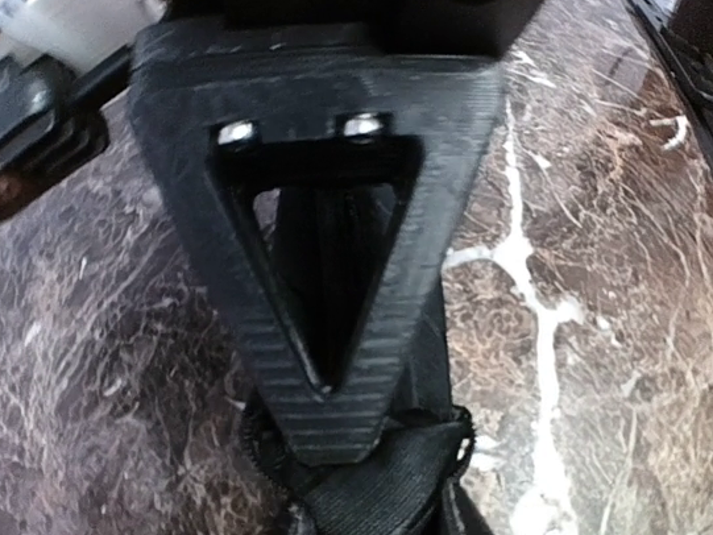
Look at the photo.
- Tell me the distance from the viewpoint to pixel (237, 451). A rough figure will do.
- 11 cm
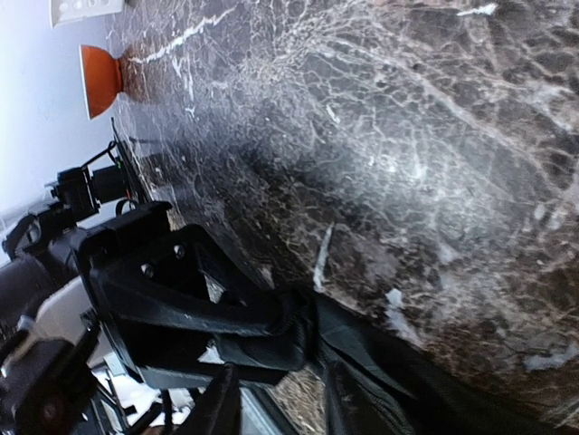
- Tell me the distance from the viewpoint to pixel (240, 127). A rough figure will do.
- 13 cm
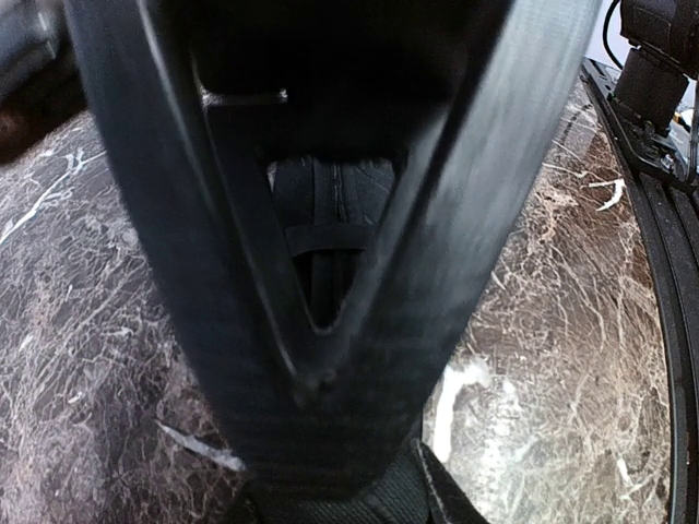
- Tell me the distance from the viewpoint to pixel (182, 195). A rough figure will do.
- 3 cm
